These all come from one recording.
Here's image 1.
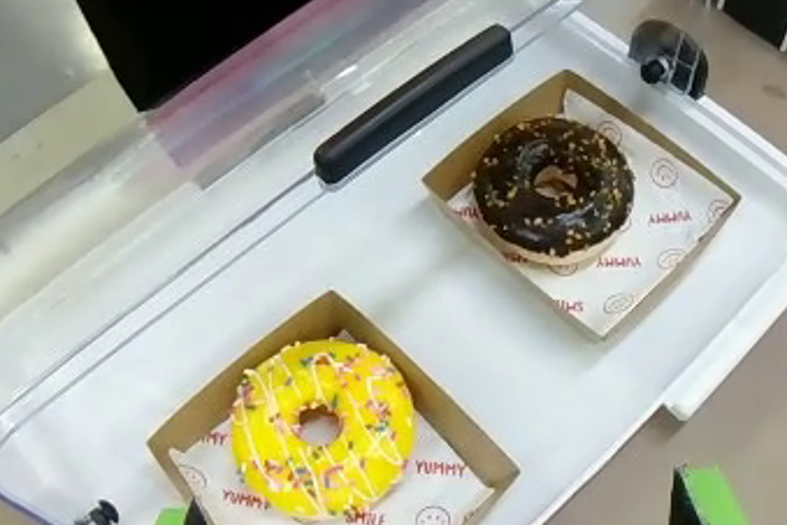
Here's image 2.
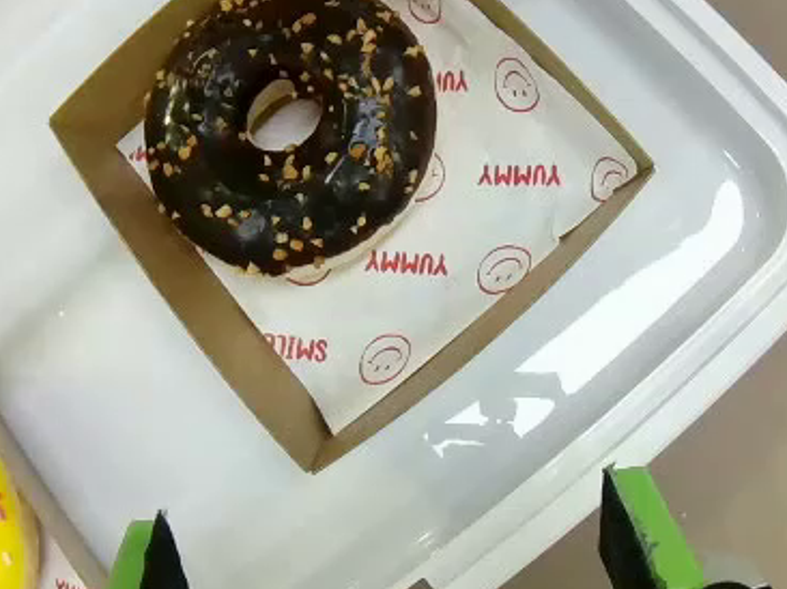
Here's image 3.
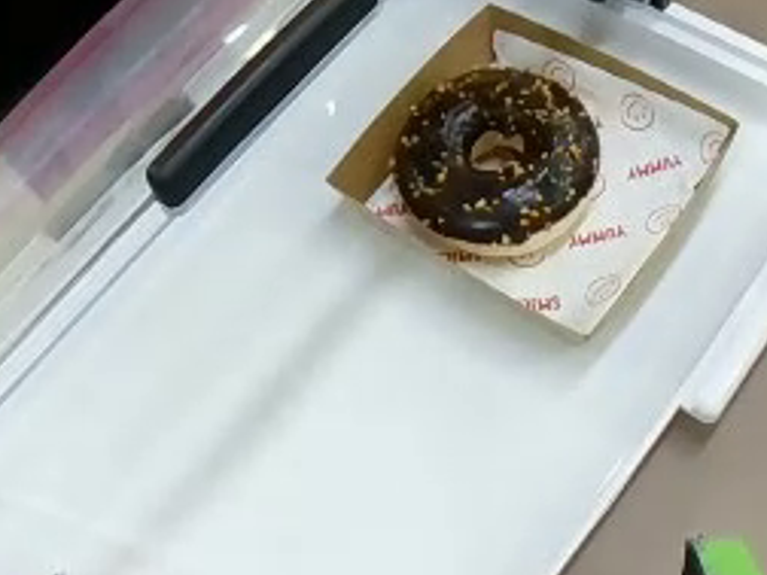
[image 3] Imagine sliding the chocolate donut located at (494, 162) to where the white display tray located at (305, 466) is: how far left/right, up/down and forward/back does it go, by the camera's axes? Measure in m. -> Left by 0.084 m, down by 0.131 m, back by 0.030 m.
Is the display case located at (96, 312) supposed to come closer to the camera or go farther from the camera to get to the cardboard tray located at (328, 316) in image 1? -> Farther.
